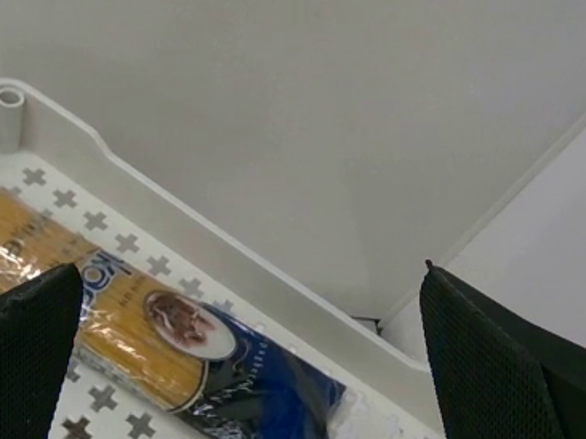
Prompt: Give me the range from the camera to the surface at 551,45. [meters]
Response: 0.506 meters

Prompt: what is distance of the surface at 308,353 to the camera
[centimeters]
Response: 39.6 centimeters

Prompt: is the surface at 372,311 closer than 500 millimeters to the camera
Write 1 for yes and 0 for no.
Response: 0

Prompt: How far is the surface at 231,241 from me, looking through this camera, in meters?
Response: 0.380 meters

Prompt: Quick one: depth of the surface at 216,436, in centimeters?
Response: 31.2 centimeters

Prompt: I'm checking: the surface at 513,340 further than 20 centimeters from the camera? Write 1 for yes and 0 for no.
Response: 0

